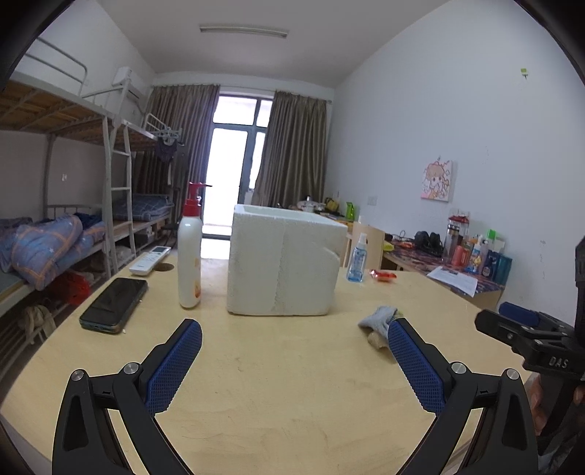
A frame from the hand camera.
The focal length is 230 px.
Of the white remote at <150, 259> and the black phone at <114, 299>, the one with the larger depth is the white remote.
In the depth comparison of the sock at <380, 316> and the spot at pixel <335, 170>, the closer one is the sock at <380, 316>.
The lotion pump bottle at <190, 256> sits 315mm from the camera.
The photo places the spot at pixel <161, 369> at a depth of 66mm.
